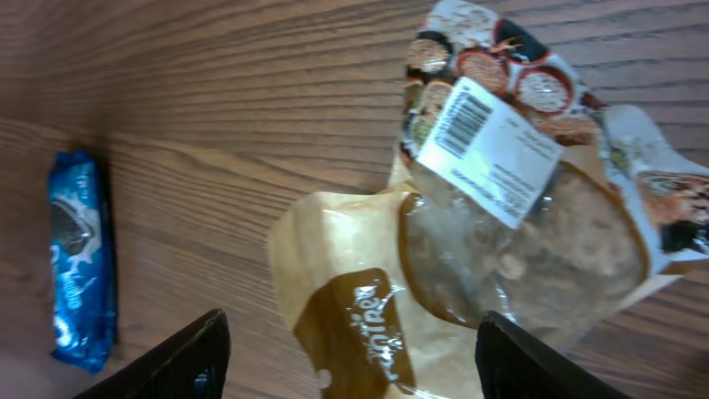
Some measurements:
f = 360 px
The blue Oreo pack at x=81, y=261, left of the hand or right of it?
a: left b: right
a: left
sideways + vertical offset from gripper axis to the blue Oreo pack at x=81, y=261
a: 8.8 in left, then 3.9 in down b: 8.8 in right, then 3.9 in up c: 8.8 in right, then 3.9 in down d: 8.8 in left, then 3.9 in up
a: 8.8 in left, then 3.9 in down
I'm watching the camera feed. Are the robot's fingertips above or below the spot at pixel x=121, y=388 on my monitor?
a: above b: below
a: above
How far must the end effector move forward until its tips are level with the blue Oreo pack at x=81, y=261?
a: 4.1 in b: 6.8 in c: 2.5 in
b: 6.8 in
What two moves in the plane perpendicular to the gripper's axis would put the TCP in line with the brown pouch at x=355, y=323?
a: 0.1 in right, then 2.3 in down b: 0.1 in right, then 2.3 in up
a: 0.1 in right, then 2.3 in down
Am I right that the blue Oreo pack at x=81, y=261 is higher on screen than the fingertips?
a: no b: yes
b: yes
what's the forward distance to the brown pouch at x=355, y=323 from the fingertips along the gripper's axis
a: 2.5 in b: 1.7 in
a: 2.5 in
